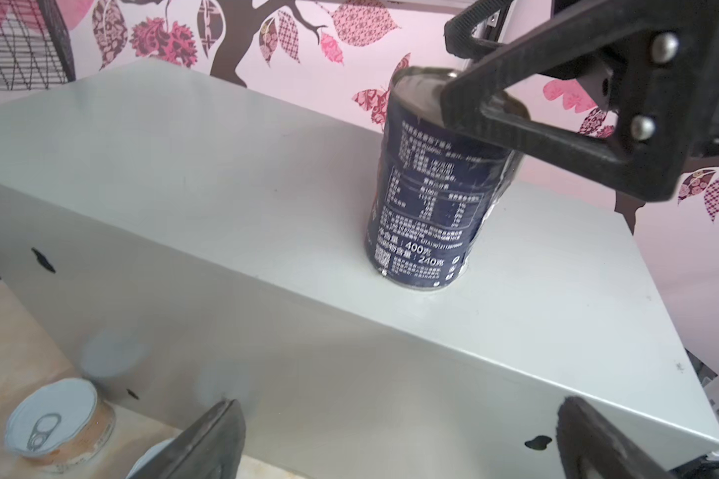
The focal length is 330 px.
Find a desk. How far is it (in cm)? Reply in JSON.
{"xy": [174, 162], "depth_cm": 25.1}
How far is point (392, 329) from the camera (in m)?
0.194
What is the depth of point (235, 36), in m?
0.560
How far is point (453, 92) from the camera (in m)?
0.118
